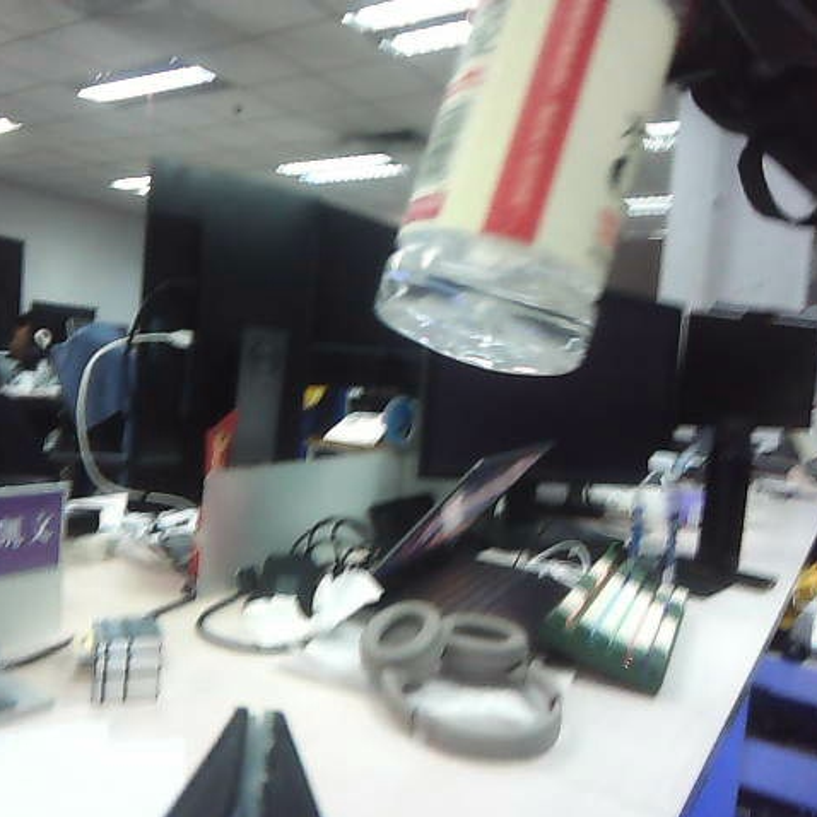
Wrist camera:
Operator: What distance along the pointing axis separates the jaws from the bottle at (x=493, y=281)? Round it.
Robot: 14 cm
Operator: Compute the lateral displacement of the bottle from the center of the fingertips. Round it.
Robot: Right 5 cm
